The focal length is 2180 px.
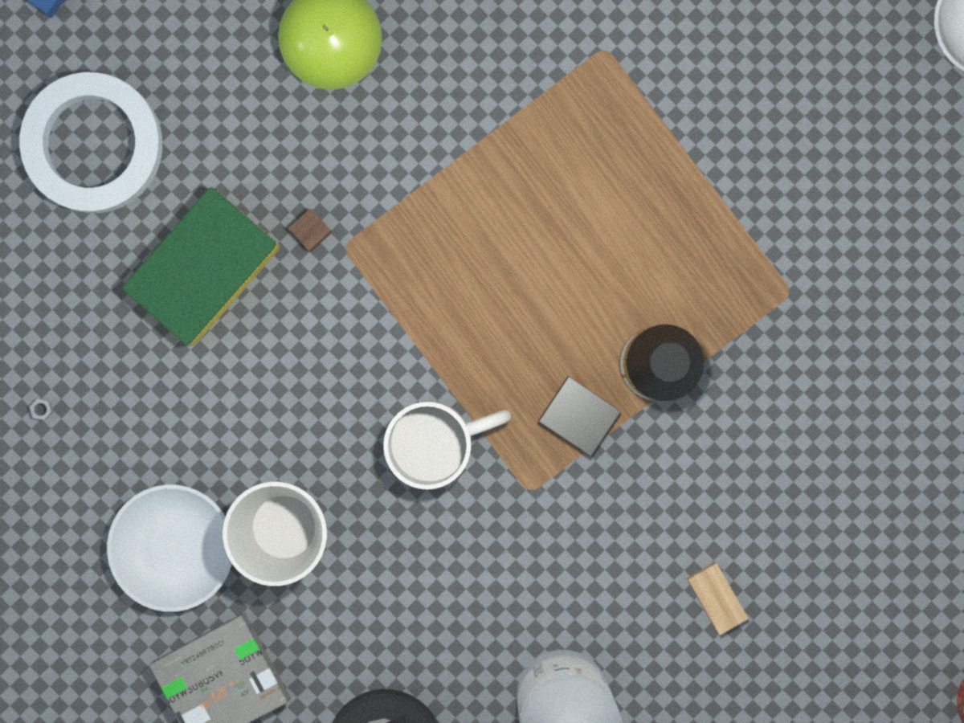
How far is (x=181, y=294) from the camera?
176.6 cm

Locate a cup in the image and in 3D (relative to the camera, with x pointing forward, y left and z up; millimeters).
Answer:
(275, 533), at (1800, 171, -142)

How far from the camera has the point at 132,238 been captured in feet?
5.92

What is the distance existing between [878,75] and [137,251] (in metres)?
0.63

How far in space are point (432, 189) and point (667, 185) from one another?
19.5 centimetres

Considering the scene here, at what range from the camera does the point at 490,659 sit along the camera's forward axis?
1803 millimetres

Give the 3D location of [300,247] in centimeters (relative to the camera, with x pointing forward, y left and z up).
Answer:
(180.6, 15.1, 9.5)

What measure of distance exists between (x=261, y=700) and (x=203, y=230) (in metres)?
0.38

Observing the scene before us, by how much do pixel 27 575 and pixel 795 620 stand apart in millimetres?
636

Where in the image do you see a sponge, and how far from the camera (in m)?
(201,267), 1.767 m

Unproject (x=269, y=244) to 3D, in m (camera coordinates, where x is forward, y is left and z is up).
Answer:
(1.767, 0.172, 0.095)

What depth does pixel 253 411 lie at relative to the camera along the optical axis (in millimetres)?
1805

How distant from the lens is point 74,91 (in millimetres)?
1783

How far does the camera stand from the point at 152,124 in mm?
1783

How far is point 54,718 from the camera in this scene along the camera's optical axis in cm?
180.2

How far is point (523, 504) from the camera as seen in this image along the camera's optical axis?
5.918 ft
